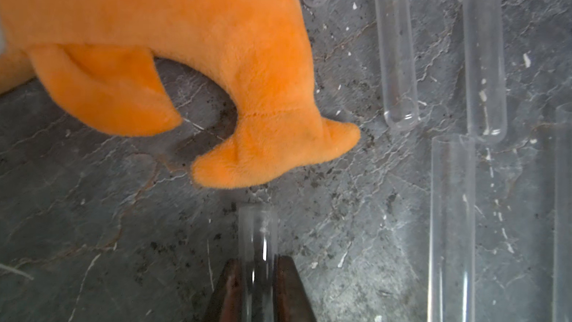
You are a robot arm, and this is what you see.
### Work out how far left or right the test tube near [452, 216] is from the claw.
From here, 8.8 centimetres to the right.

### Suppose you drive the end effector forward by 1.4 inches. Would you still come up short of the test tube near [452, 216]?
no

